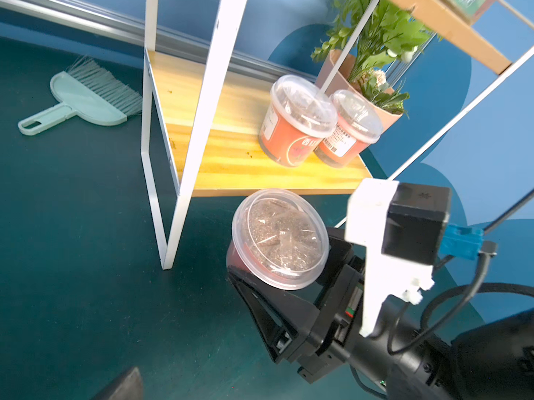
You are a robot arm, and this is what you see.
* **gripper approach offset of the shelf board at (429,10) (centimetres):** 13.9
* **the shelf board at (429,10) sideways distance from gripper (centimetres; use signs: + is right):** 10.7
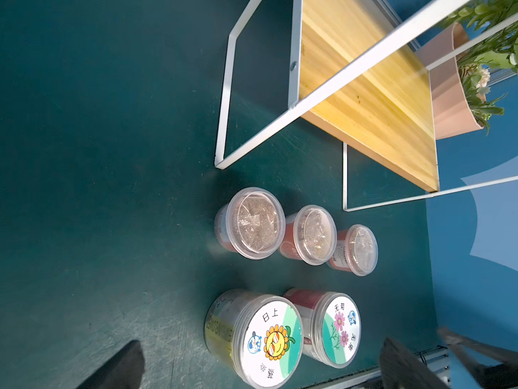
* **gripper approach offset of the sunflower lid at (272,346) (centimetres):** 8.7
* **the sunflower lid at (272,346) sideways distance from gripper (centimetres; positive means right):** 1.0
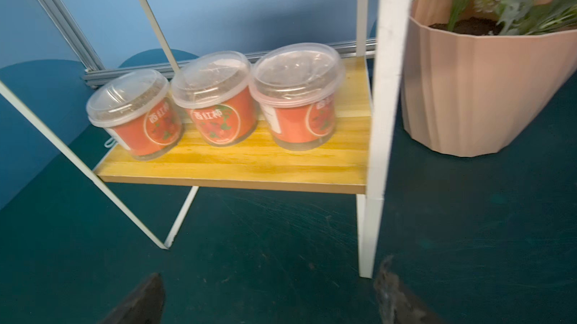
* **gripper approach offset of the tomato-label cup at (130,106) (centimetres):** 16.2
* **the tomato-label cup at (130,106) sideways distance from gripper (centimetres; positive means right):** -13.1
